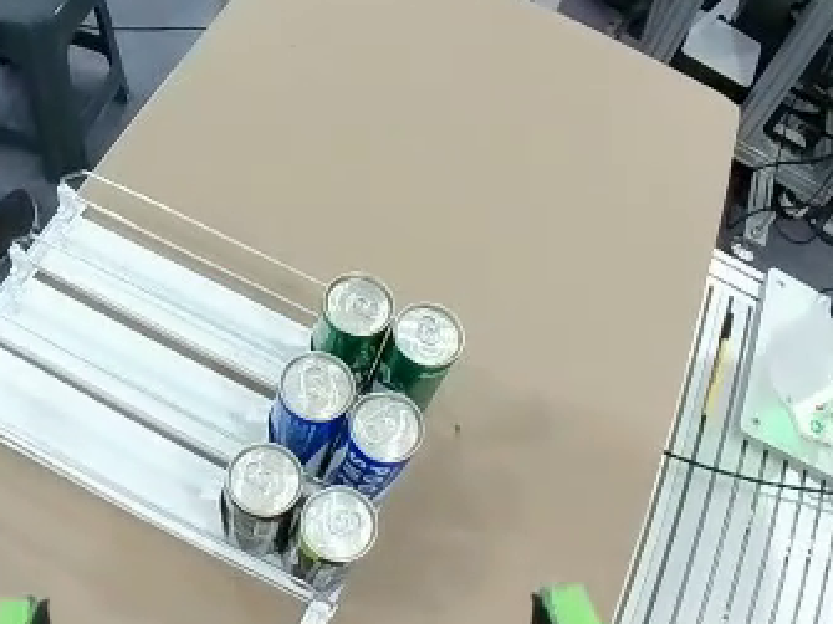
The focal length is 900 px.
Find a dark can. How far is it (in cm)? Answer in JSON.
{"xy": [317, 396], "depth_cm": 59.9}
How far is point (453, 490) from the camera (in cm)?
72.9
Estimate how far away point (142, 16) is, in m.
2.199
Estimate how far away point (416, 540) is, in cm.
70.7
